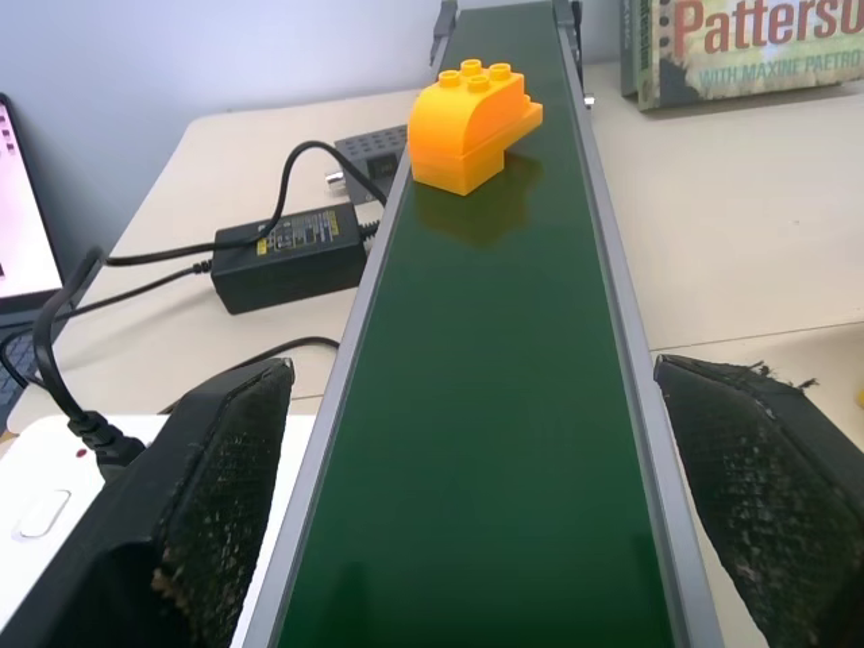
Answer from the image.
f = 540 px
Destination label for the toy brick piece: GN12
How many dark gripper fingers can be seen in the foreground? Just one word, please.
Two
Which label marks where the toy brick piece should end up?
Label GN12
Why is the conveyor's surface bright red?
The conveyor's surface is actually dark green, not red.
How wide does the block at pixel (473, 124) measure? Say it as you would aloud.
Seven centimetres
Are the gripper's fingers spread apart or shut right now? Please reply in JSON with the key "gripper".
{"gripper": "open"}
